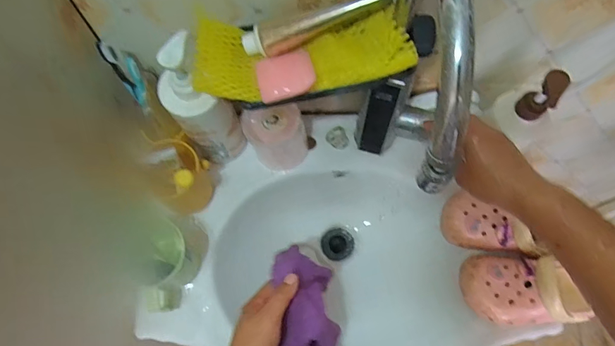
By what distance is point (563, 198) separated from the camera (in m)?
0.37

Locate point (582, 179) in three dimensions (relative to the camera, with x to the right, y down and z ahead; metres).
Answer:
(0.737, 0.018, 1.087)

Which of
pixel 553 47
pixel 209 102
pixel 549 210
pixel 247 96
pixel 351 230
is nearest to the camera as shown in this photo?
pixel 549 210

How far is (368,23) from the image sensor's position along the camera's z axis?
0.43m

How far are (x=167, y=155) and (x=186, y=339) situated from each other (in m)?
0.25

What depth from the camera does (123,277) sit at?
1.694 feet

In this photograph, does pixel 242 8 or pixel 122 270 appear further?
pixel 122 270

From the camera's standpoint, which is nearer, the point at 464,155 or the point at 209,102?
the point at 464,155

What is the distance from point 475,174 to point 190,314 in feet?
1.37

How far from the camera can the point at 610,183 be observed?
1038 millimetres

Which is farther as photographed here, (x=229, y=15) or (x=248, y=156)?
(x=248, y=156)

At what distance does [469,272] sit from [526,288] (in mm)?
71

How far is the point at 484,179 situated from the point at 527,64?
24.0cm

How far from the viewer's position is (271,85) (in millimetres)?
422

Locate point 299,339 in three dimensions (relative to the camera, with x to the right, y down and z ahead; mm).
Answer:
(-9, 190, 465)

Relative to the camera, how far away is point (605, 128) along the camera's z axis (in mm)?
735

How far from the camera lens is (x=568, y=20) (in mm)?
479

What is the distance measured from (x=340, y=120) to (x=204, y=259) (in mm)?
301

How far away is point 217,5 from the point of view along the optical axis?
447 mm

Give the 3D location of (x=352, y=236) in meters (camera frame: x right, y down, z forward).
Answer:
(0.081, 0.115, 0.738)

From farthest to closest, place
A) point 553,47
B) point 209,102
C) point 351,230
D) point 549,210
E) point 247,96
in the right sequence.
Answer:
point 351,230 > point 553,47 > point 209,102 > point 247,96 > point 549,210

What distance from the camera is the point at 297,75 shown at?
426 mm

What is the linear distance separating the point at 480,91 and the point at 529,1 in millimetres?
160
